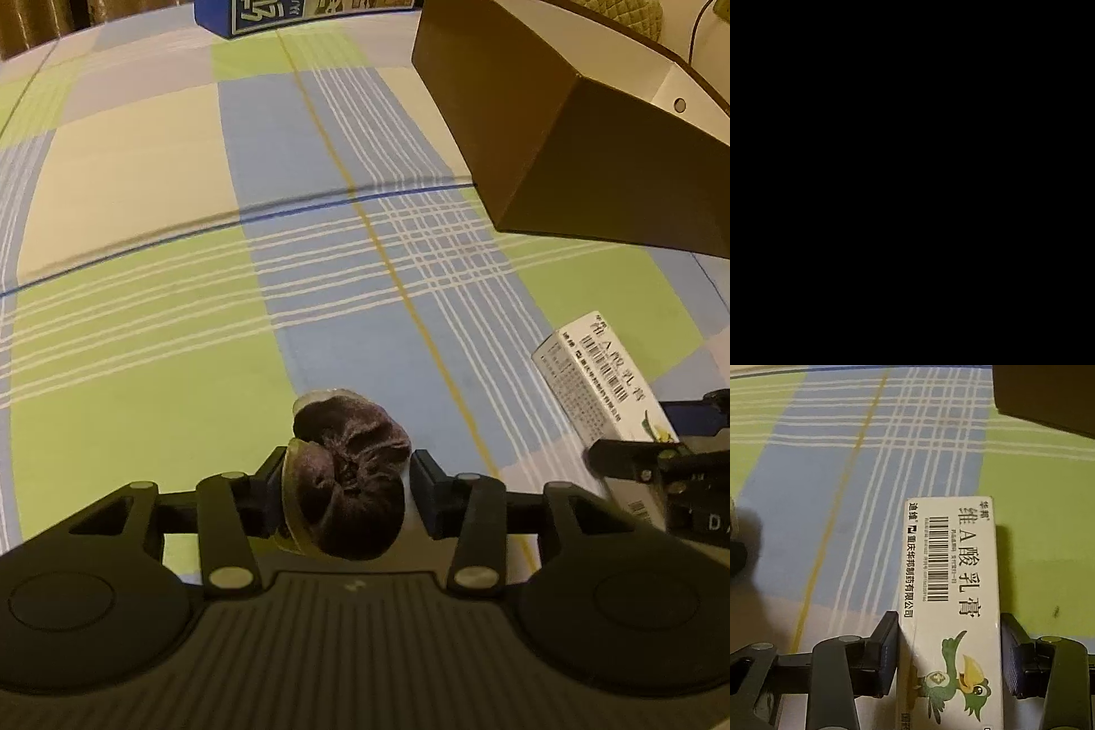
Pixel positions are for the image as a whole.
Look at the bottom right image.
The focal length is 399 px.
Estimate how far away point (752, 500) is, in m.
0.224
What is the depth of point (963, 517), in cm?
15.1
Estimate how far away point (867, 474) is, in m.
0.223
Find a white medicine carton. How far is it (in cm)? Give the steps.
Position in the image: (952, 584)
Endpoints: (899, 616), (999, 612)
Apparent size = √((999 − 899)² + (616 − 612)²) = 100 px
Physical size ≈ 3.4 cm
Distance = focal length × physical size / apparent size = 399 × 3.4 / 100 = 13.6 cm
